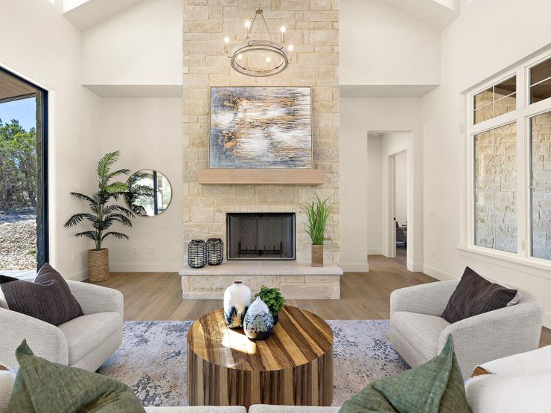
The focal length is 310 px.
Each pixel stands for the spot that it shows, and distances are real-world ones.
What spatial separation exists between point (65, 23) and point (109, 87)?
0.96 meters

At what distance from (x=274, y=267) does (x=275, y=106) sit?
7.04 feet

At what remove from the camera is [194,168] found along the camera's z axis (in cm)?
417

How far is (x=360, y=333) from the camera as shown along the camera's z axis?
9.37 ft

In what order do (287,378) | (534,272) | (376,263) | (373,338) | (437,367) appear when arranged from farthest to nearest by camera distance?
1. (376,263)
2. (534,272)
3. (373,338)
4. (287,378)
5. (437,367)

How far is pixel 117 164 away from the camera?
518 cm

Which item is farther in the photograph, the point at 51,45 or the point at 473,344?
the point at 51,45

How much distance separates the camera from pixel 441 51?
4.90 m

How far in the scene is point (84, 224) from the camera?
4.78 meters

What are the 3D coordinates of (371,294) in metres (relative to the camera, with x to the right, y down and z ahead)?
(1.25, 1.14, 4.08)

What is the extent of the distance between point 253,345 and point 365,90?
459cm

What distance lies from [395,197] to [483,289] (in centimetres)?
480

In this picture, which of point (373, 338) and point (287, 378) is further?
point (373, 338)

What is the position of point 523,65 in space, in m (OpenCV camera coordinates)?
(2.65, -1.52, 3.42)

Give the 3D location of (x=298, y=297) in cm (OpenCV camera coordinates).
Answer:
(28, 113, 385)

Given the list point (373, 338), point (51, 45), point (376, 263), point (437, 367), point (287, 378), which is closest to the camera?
point (437, 367)

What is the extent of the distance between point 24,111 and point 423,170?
232 inches

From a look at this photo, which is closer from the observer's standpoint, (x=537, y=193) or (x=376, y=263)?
(x=537, y=193)

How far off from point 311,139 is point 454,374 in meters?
3.61

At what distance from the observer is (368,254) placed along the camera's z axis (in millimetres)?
6703

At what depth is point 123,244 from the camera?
5.17 m

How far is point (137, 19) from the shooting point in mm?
4760

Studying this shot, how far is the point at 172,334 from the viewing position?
2.74m
